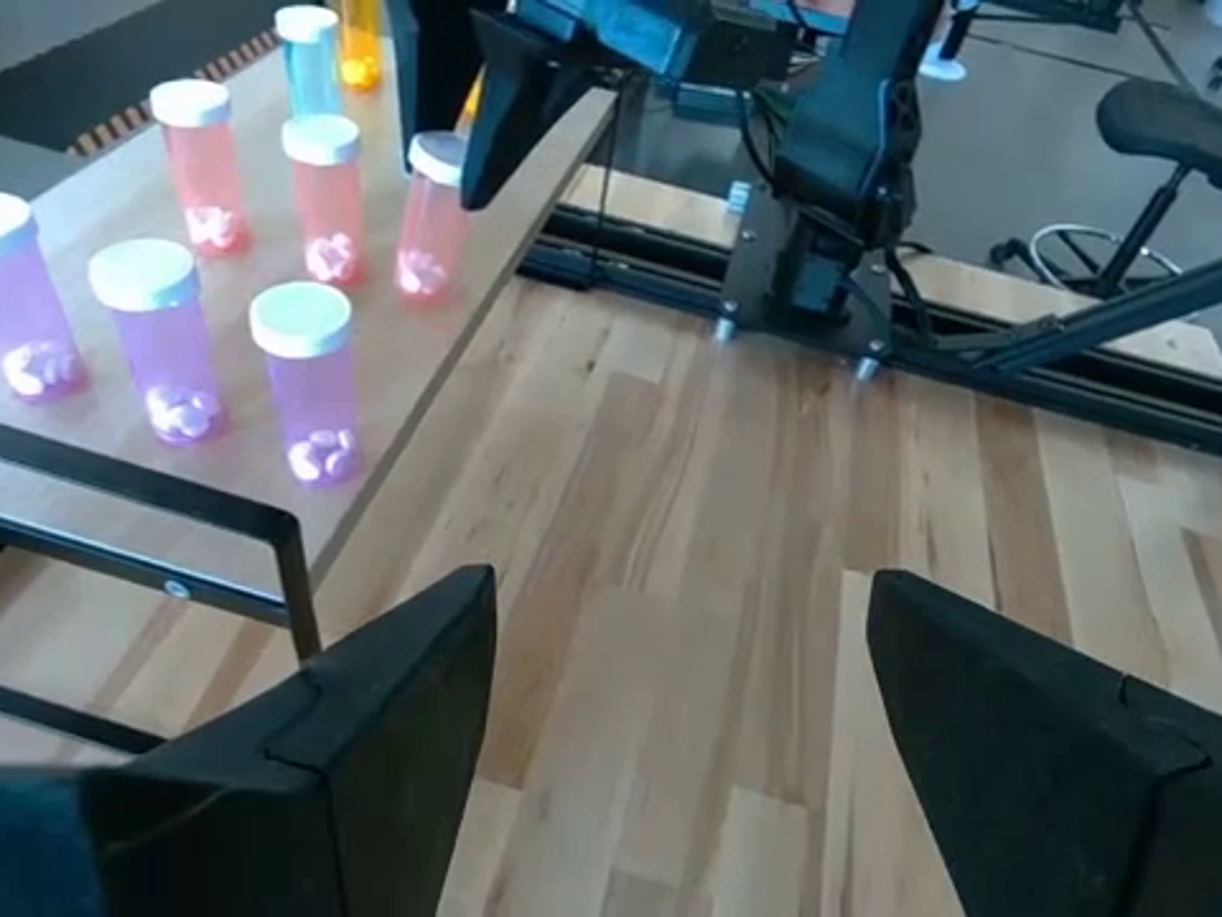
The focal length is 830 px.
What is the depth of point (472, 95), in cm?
34.4
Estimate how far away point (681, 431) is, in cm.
52.9
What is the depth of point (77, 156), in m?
2.257
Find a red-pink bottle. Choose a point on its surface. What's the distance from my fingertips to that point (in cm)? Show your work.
Where the fingertips would meet: pixel (700, 609), depth ~ 11.0 cm
Red-pink bottle: pixel (428, 227), depth ~ 31.3 cm
Forward = object depth - fingertip depth = 31.3 - 11.0 = 20.3 cm
Right of the fingertips ~ -8.4 cm
Down from the fingertips ~ -10.9 cm
Straight-line distance = sqrt(forward**2 + right**2 + down**2) = sqrt(20.3**2 + (-8.4)**2 + (-10.9)**2) = 24.5 cm
